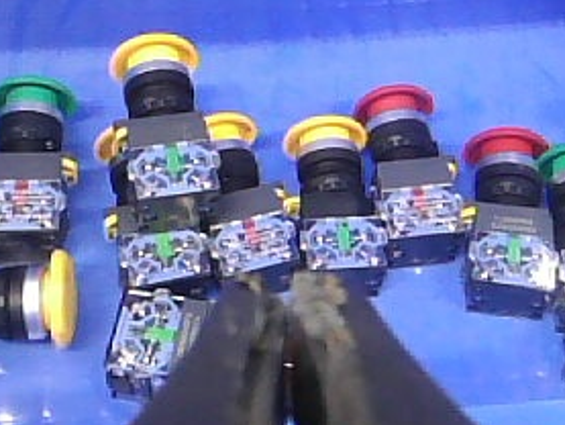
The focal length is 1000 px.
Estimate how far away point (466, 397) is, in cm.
40.1
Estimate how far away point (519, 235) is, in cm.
41.4
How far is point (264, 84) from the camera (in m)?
0.494
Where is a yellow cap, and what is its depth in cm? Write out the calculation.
Position in the image: (145, 48)
Edge pixels: (112, 61), (194, 46)
Apparent size = √((194 − 112)² + (61 − 46)²) = 83 px
Real size ≈ 3.6 cm
Distance from the camera = focal length × real size ÷ apparent size = 1000 × 3.6 ÷ 83 = 43.4 cm
